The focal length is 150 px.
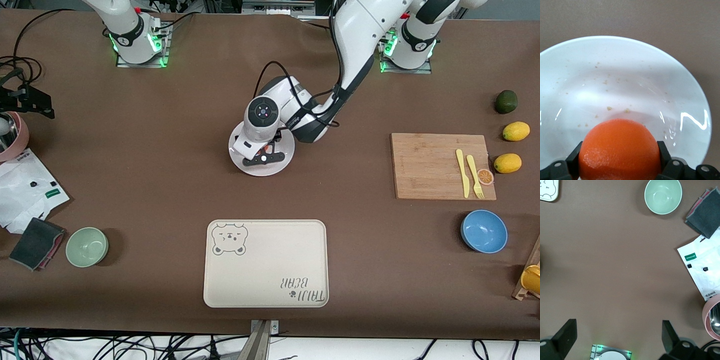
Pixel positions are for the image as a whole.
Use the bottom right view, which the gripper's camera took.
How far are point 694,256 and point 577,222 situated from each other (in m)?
0.465

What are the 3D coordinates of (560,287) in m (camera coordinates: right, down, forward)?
(-0.299, 0.075, 0.618)

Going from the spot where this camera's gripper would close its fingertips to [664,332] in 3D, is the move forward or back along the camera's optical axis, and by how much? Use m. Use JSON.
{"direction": "back", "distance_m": 0.028}

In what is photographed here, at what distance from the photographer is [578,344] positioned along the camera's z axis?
2.295 feet

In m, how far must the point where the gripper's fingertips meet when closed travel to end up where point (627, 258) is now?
0.426

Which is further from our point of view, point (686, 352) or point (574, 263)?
point (574, 263)

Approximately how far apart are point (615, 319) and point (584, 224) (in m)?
0.423

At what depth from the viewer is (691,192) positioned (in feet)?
1.658

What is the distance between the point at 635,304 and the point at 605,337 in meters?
0.221

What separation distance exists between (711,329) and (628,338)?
358 mm

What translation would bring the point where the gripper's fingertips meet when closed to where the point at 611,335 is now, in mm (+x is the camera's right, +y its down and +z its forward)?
(-77, 250, 516)

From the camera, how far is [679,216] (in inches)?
20.78

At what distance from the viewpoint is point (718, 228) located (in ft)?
1.741

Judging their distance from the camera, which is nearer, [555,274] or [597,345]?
[555,274]

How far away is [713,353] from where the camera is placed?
9.4cm

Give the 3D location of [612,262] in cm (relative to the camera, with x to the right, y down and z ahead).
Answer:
(-6.8, -2.9, 58.2)

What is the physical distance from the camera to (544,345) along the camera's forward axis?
0.338 feet

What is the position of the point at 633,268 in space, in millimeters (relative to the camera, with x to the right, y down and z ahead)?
(14, -7, 586)

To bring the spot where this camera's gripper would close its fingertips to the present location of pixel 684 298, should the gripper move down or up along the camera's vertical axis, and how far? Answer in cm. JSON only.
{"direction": "down", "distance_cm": 6.0}

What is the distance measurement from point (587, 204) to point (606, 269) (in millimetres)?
255

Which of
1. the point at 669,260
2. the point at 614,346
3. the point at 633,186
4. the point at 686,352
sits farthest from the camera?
the point at 614,346

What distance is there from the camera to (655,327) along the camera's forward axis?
661 mm

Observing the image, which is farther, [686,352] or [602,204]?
[602,204]

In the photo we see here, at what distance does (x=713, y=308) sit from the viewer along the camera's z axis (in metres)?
0.569

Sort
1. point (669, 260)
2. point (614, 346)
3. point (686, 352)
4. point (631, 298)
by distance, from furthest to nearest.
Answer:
point (614, 346), point (631, 298), point (669, 260), point (686, 352)

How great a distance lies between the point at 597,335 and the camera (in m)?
0.681

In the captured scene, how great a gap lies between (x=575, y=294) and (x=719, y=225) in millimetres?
628
